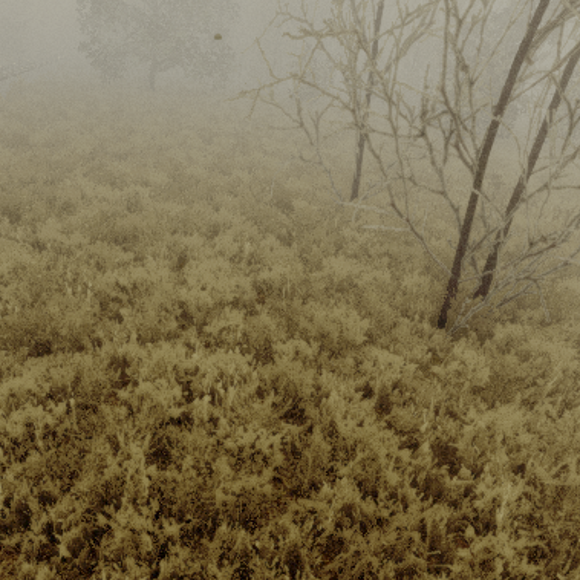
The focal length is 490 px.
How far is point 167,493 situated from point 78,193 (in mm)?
7417

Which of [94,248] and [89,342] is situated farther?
[94,248]

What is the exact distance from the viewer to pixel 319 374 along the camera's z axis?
5287mm

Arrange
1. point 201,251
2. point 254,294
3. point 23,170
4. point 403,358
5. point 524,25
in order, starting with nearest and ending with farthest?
point 403,358 < point 254,294 < point 201,251 < point 23,170 < point 524,25

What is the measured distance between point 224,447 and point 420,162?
1356 cm

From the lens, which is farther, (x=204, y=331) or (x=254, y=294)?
(x=254, y=294)

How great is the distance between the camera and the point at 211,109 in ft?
81.4

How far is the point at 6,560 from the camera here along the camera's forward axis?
3.13 meters

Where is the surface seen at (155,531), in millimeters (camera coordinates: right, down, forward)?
(-877, 1568, 3015)

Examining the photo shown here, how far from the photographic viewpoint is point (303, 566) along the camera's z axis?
325 centimetres

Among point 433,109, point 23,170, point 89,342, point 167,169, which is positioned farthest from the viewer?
point 167,169

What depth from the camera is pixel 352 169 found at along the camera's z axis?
13610 mm

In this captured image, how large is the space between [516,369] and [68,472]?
4.32 meters

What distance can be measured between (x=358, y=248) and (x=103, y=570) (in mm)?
6493

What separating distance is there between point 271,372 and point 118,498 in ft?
6.56

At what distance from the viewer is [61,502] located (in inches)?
125

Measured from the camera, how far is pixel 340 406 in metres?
4.54

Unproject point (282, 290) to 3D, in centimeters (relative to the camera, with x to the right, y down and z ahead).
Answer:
(-14, 1, 695)

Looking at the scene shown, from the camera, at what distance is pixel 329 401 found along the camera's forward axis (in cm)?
468

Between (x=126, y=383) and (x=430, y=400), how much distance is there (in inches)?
122

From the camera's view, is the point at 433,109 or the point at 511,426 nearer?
the point at 511,426

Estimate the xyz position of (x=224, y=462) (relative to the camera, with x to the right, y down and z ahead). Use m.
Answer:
(-0.49, 1.26, 3.45)
